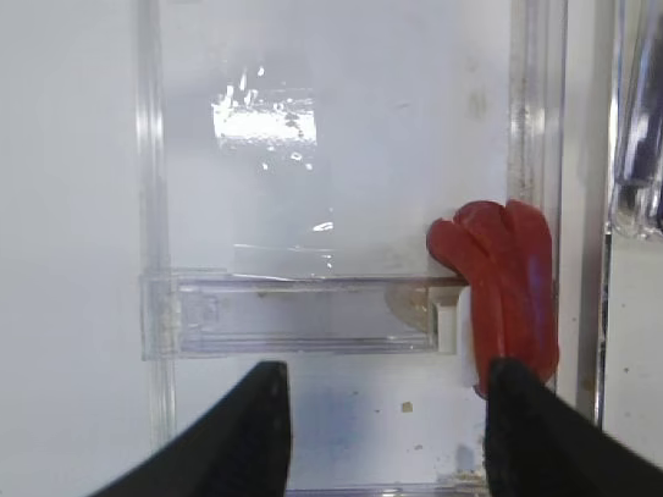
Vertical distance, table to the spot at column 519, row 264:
52 millimeters
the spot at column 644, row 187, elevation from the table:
48 millimeters
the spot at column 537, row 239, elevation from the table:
46 millimeters
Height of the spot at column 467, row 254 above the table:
52 millimeters
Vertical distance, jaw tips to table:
154 millimeters
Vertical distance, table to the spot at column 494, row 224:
43 millimeters
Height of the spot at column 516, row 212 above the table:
39 millimeters
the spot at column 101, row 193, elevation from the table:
0 millimeters
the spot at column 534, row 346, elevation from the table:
52 millimeters
